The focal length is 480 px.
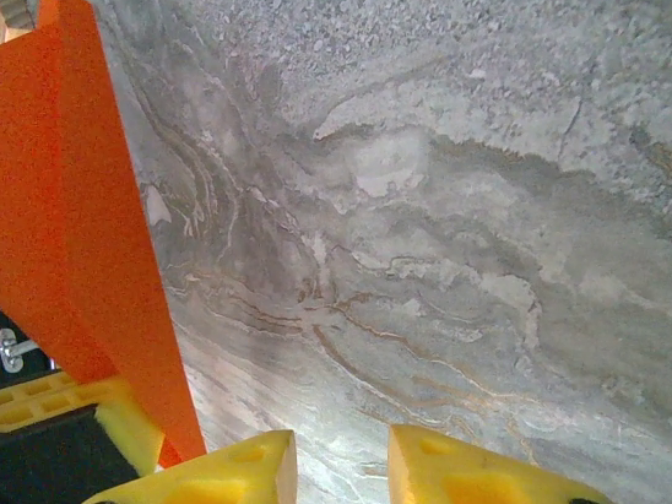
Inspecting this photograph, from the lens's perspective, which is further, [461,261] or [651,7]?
[461,261]

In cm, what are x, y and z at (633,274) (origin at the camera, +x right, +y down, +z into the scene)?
(5.6, 0.4, 8.9)

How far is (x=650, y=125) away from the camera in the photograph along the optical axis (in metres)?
0.082

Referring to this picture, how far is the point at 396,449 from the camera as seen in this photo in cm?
8.0

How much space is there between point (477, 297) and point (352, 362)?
0.051 meters

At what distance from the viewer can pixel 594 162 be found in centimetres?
9.0

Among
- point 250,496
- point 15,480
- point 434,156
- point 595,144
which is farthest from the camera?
point 15,480

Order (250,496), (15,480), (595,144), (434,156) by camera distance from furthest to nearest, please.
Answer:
(15,480) > (434,156) > (595,144) > (250,496)

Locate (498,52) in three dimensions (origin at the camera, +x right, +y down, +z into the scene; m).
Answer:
(0.033, -0.040, 0.098)

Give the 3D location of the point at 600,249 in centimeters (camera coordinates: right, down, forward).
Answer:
(5.1, 0.0, 9.2)

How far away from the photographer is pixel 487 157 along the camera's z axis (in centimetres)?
10.4

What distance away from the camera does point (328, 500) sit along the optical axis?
0.174m

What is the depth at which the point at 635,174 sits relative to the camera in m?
0.085

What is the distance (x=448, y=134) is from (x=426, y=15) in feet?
0.086

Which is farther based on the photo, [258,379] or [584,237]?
[258,379]

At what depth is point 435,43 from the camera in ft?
0.350

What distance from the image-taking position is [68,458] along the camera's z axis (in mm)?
144

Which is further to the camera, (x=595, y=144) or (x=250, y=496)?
(x=595, y=144)

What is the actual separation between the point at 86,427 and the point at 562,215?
14.7 centimetres

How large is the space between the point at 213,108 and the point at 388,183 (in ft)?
0.262

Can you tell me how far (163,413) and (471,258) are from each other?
0.399 ft

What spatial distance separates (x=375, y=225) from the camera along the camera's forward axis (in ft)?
0.426

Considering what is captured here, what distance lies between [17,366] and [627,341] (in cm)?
43.3
